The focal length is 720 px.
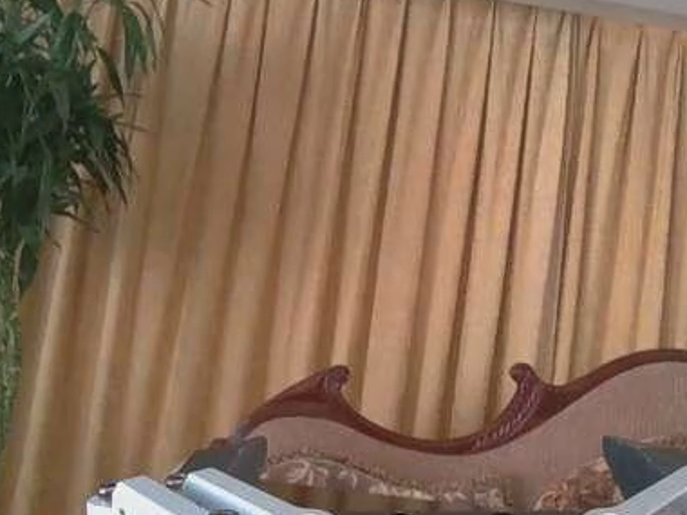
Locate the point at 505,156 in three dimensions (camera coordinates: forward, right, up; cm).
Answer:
(265.8, 61.0, 38.0)

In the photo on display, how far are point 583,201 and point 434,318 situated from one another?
2.429 ft

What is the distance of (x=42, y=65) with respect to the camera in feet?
6.482

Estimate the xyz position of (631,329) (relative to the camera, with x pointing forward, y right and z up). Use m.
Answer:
(2.659, 1.112, -0.278)

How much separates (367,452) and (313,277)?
31.41 inches

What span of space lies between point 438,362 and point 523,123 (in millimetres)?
963

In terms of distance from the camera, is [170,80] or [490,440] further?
[170,80]

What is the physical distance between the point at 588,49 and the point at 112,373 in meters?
2.162

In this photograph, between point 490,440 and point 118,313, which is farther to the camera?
point 118,313

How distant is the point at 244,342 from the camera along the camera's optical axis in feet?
8.533

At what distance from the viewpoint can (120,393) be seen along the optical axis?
2.584 metres

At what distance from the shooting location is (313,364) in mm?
2573

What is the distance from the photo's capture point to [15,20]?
1983 mm

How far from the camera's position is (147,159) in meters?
2.665

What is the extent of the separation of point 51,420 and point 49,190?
100.6cm

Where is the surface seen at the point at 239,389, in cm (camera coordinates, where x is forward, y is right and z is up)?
(259.1, -37.2, -47.7)

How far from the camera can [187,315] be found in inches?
103.31

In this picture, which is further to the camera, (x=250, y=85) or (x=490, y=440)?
(x=250, y=85)

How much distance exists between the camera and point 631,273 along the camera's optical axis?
105.94 inches

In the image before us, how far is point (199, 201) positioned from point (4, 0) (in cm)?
90.2

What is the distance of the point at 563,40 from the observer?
2.701 metres
